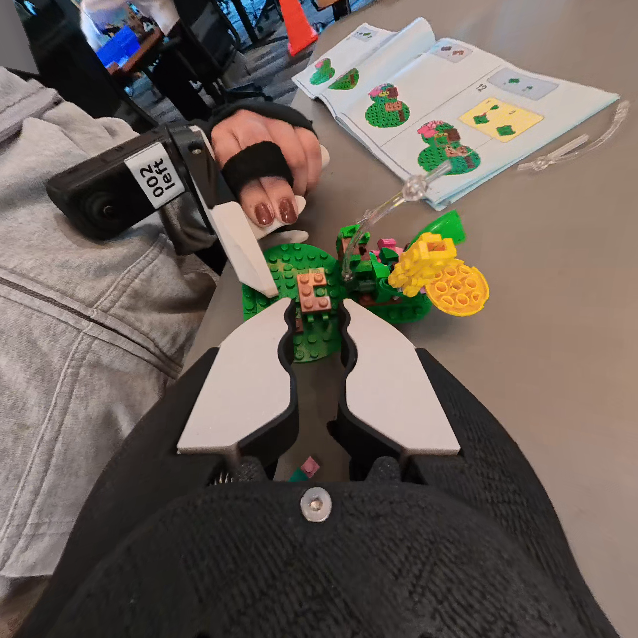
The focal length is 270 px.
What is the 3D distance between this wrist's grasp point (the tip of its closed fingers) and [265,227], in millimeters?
57

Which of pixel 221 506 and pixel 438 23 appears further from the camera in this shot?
pixel 438 23

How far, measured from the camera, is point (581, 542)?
99mm

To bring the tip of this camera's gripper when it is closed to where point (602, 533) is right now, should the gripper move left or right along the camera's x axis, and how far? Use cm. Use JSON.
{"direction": "right", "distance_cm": 10.4}

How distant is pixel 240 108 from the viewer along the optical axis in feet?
0.59

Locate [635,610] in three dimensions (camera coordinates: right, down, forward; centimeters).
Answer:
(10.4, 9.6, 8.8)

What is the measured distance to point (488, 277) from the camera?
15.6cm

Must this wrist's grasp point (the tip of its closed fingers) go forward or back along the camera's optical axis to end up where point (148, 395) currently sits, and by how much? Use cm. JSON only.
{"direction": "forward", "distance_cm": 6.4}

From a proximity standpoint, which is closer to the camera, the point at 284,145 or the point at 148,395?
the point at 284,145

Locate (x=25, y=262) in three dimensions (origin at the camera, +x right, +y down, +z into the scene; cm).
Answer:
(-17.7, -3.4, 16.1)

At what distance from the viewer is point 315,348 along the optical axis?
0.14 m

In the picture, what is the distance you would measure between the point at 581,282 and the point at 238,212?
18.0 cm

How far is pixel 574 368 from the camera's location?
12.2 cm

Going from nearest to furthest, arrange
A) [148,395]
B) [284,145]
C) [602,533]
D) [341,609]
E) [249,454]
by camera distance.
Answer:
[341,609] < [249,454] < [602,533] < [284,145] < [148,395]

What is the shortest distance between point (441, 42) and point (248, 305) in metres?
0.34

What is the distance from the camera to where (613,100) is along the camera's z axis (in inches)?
6.73

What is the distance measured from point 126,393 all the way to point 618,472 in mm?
268

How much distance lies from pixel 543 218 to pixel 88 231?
29.5cm

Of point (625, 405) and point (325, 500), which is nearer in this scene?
point (325, 500)

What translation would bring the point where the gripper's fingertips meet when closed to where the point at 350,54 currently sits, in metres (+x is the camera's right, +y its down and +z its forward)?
(0.043, -0.352, 0.220)

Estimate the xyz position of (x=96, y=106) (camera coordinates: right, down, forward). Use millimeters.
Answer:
(-1140, -1086, 1370)

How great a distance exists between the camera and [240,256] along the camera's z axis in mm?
141

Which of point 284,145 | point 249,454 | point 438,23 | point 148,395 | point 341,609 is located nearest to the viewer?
point 341,609

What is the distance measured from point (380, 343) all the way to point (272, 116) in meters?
0.18

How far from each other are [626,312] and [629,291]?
11 millimetres

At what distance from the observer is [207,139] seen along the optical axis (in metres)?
0.18

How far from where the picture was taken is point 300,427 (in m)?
0.16
